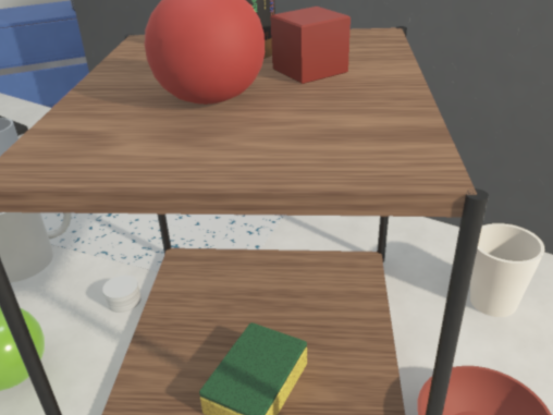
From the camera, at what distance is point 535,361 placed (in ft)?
1.77

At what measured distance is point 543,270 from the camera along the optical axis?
2.148 feet

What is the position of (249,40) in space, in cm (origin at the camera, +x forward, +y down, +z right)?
(34.7, -10.6, -1.7)

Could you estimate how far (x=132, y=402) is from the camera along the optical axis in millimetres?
493

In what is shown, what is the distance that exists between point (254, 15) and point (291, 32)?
49 millimetres

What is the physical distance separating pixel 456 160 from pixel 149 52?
20.2cm

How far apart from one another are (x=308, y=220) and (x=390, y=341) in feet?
0.83

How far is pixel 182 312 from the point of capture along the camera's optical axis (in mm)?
593

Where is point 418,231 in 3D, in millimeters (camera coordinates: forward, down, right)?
(730, 32, 189)

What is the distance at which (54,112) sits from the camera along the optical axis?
381 mm

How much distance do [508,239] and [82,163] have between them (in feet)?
1.53

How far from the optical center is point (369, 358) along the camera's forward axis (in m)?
0.53

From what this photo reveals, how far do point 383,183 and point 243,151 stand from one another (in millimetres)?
85

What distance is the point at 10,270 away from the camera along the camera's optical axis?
2.154ft

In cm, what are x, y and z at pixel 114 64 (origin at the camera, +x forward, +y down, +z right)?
(46.9, -12.4, -14.1)

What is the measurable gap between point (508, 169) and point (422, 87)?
2.091 feet

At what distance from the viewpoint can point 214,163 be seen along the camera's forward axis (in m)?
0.31

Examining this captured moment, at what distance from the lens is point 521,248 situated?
59.2cm
